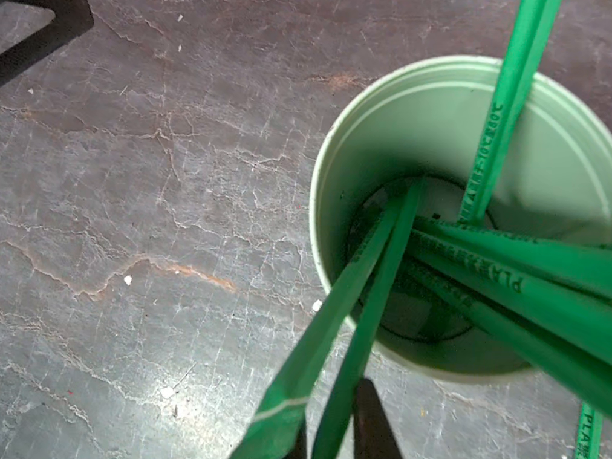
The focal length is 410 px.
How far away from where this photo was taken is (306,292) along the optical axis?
29.3cm

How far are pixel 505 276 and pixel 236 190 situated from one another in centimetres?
22.2

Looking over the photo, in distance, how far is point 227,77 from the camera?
0.331 meters

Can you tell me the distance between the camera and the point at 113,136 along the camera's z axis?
0.341m

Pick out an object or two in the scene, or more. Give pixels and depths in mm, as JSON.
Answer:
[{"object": "straws", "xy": [576, 297], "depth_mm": 108}]

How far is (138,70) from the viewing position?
13.67 inches

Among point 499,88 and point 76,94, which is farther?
point 76,94

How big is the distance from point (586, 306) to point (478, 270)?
4.2cm

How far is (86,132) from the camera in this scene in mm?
346

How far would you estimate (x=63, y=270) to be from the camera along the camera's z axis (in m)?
0.330

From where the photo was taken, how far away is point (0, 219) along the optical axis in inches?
13.66

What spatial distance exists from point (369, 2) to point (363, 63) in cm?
5.4

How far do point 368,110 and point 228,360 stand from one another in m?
0.205

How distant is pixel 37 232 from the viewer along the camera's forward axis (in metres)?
0.339

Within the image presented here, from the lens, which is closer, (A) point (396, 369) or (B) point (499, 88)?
(B) point (499, 88)

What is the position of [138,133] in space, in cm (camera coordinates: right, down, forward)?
(-13.7, -7.5, 33.8)

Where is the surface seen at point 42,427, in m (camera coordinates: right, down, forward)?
(-0.181, 0.125, 0.314)

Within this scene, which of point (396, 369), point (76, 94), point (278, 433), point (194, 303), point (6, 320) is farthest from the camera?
point (76, 94)
